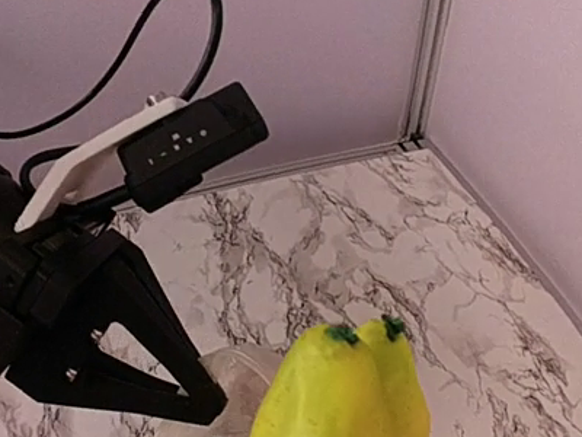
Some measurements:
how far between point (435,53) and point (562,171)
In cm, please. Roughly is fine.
Somewhere around 30 cm.

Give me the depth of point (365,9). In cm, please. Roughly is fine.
About 70 cm from the camera.

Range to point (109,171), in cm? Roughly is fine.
Approximately 18 cm.

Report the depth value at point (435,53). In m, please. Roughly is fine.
Approximately 0.76 m.

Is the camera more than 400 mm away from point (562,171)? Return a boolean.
true

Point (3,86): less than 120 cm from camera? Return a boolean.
true

